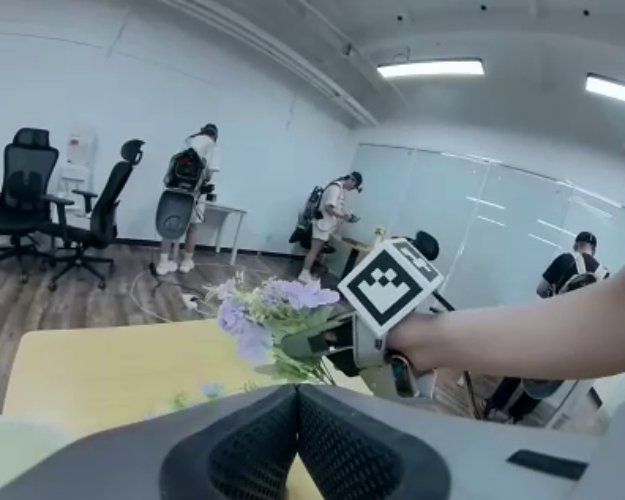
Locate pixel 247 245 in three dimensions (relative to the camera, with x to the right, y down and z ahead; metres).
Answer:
(-1.133, -0.091, 4.041)

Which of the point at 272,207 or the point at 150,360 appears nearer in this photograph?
the point at 150,360

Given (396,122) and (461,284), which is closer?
(461,284)

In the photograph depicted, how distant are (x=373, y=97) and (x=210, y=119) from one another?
3.341m

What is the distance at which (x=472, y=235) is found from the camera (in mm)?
3374

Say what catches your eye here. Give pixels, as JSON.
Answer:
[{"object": "small whitish vase", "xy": [5, 450]}]

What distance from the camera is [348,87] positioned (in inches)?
158.24

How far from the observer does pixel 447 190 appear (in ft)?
11.955

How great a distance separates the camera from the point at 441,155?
12.185 ft

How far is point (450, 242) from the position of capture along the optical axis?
357.8 centimetres

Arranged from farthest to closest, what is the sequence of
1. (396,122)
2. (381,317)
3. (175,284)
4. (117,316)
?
(396,122)
(175,284)
(117,316)
(381,317)

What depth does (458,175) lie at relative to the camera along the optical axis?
3534mm

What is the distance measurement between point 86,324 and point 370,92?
5.606 meters

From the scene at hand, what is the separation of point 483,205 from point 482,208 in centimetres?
5.5

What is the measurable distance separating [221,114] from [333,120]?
2.273m

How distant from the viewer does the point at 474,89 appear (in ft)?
10.855

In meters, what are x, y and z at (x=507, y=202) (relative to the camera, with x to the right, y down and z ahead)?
(2.917, -0.746, 3.062)

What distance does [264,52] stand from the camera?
9.029 feet
